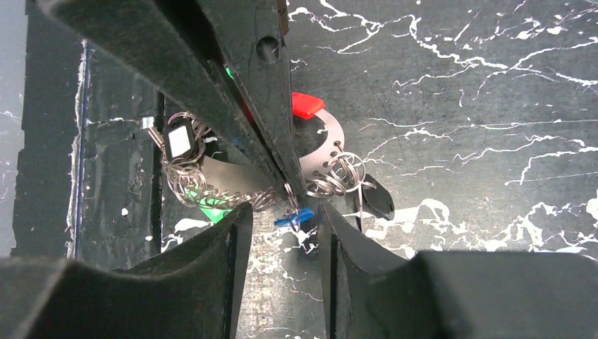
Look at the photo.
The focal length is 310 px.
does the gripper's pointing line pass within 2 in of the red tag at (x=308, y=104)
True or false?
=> true
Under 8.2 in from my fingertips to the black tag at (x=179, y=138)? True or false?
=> true
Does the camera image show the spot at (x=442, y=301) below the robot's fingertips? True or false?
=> true
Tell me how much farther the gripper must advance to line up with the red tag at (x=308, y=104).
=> approx. 3.8 in
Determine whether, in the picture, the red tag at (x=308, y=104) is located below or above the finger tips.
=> above
